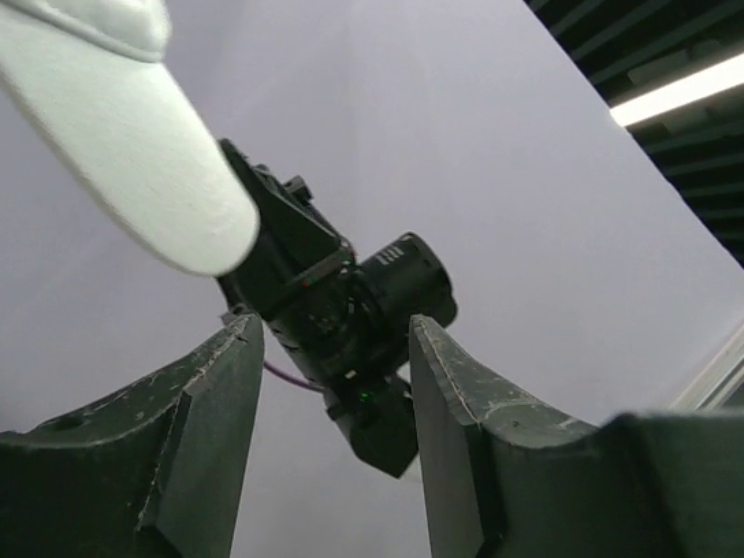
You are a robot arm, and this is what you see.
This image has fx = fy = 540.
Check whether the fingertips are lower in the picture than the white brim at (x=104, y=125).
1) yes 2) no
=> 1
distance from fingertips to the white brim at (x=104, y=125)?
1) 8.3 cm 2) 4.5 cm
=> 1
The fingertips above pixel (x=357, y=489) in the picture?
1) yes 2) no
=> 1
